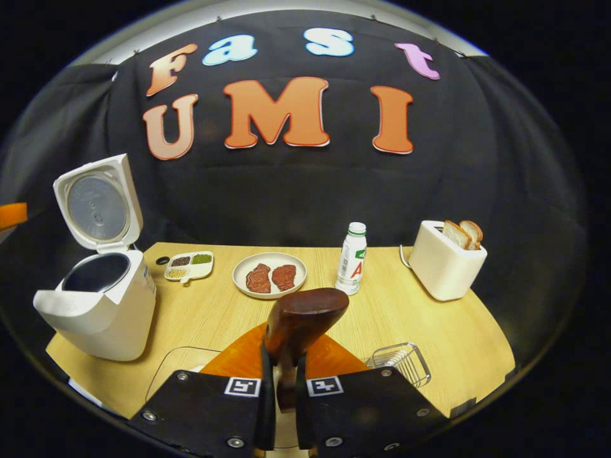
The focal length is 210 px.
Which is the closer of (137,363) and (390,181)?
(137,363)

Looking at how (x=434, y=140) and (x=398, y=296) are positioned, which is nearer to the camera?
(x=398, y=296)

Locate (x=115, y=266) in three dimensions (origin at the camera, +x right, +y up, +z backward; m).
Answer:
(-0.430, -0.096, -0.309)

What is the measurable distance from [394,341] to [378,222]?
57.3cm

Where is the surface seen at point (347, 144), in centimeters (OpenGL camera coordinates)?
(16.2, 35.1, -69.0)

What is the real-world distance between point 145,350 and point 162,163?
84.7 centimetres

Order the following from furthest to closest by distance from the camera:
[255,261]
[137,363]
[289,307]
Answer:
[255,261], [137,363], [289,307]

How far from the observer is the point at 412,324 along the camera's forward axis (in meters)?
0.38

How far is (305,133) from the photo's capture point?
67.5 cm

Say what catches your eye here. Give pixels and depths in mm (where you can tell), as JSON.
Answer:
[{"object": "wire chopstick holder", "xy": [400, 362]}, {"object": "wooden table", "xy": [394, 305], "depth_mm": 456}, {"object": "dark wooden spoon", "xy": [305, 318], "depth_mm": 75}, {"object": "cooker", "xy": [101, 305]}, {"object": "white bottle", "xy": [352, 257], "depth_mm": 470}]

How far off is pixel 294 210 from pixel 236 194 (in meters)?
0.25

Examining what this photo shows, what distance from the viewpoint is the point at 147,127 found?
0.62 m

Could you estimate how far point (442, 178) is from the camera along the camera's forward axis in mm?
711

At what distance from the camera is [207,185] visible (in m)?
0.77

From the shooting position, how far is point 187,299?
1.552 feet

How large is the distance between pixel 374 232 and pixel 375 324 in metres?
0.51

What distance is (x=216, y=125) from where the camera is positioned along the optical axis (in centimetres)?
65.7

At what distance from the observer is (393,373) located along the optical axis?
64mm
